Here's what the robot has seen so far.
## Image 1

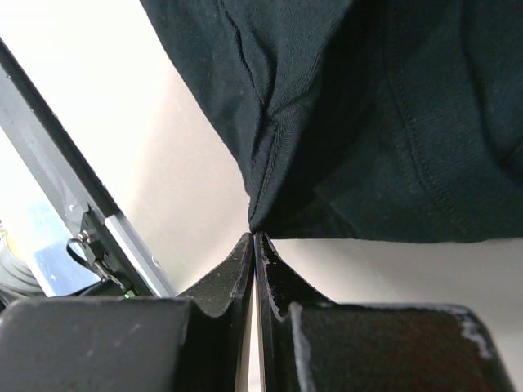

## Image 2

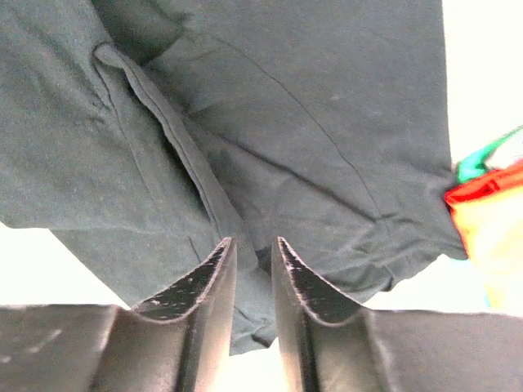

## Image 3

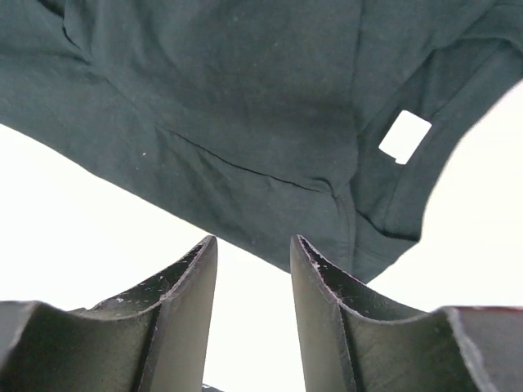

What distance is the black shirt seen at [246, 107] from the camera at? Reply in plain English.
Along the camera's viewing axis, the black shirt seen at [246, 107] is 23.7cm out.

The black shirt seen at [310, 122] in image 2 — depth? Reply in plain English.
The black shirt seen at [310, 122] in image 2 sits 18.6cm from the camera.

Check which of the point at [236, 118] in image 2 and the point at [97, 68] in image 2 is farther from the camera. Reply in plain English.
When the point at [236, 118] in image 2 and the point at [97, 68] in image 2 are compared by camera distance, the farther is the point at [236, 118] in image 2.

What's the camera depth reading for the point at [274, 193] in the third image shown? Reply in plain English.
In camera coordinates, the point at [274, 193] in the third image shown has a depth of 25.2cm.

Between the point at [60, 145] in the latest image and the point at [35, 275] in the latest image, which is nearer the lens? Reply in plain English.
Between the point at [35, 275] in the latest image and the point at [60, 145] in the latest image, the one more in the foreground is the point at [60, 145] in the latest image.

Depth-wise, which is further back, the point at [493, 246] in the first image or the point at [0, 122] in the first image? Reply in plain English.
Given the point at [493, 246] in the first image and the point at [0, 122] in the first image, the farther one from the lens is the point at [0, 122] in the first image.

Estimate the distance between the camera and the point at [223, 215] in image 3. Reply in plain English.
The picture puts the point at [223, 215] in image 3 at a depth of 27.1cm.

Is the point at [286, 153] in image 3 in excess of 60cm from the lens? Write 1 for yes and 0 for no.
0

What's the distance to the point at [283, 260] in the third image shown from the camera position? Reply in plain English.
The estimated depth of the point at [283, 260] in the third image shown from the camera is 27.3cm.

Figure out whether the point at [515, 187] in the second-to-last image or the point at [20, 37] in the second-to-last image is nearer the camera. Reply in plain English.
Weighing the point at [20, 37] in the second-to-last image against the point at [515, 187] in the second-to-last image for camera distance, the nearer is the point at [20, 37] in the second-to-last image.

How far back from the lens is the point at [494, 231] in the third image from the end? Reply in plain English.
The scene depth at the point at [494, 231] in the third image from the end is 10.3cm.

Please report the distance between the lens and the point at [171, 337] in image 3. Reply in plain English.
Along the camera's viewing axis, the point at [171, 337] in image 3 is 6.9cm out.

